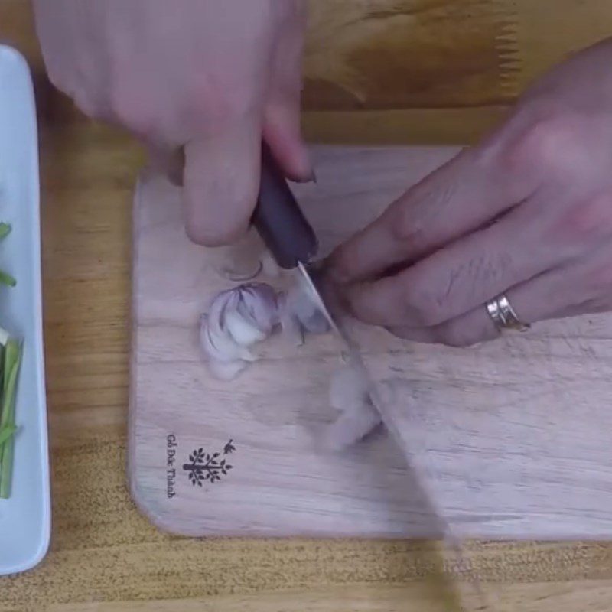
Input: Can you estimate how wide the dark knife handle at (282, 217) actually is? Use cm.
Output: around 2.0 cm
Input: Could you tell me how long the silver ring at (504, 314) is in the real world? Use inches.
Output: around 0.8 in
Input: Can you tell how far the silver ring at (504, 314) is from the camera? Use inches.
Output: around 22.5 in
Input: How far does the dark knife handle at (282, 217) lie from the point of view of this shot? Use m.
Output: around 0.559 m
